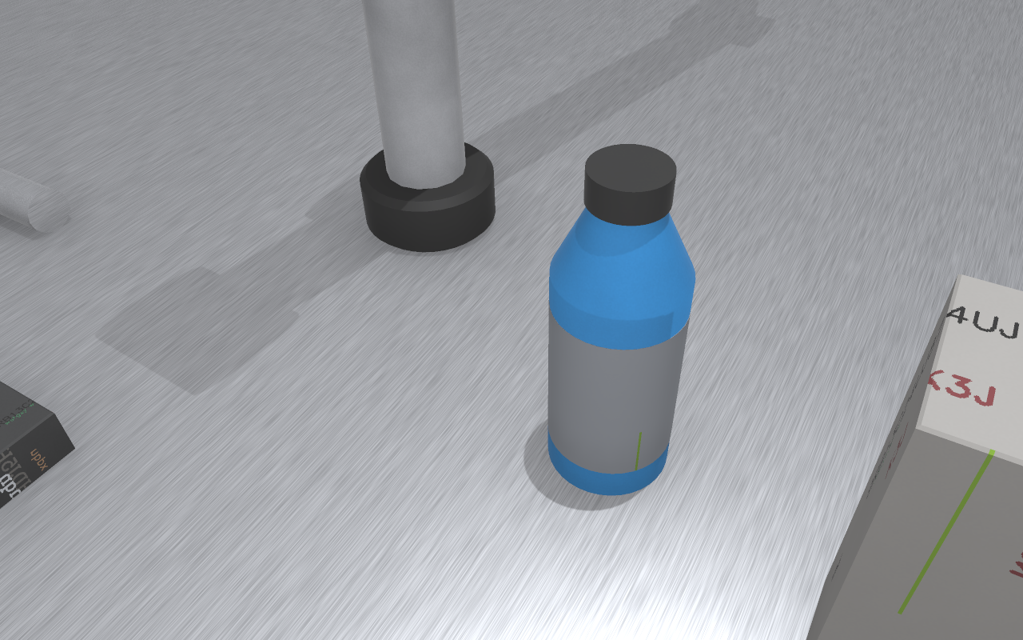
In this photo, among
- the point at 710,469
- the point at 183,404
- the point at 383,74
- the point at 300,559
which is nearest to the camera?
the point at 300,559

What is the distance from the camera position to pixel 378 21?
402 millimetres

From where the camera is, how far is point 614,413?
1.024ft

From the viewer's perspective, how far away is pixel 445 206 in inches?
17.88

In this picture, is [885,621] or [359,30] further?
[359,30]

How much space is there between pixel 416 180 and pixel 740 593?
0.27m

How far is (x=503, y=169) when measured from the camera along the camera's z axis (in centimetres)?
54.1

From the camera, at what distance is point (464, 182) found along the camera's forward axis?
0.47 meters

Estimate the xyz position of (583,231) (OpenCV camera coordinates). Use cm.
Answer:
(2.5, -3.0, 28.2)

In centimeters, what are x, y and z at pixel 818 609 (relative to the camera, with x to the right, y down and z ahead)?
(10.9, 10.3, 29.2)

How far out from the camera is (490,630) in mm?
304

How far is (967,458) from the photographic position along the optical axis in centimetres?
17.4

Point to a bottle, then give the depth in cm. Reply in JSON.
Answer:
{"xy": [618, 325], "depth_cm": 28.2}

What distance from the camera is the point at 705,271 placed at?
457mm

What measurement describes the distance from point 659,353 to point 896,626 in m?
0.11

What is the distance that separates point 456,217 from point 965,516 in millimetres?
323

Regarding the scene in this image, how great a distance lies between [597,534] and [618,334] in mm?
95

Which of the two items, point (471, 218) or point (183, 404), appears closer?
point (183, 404)
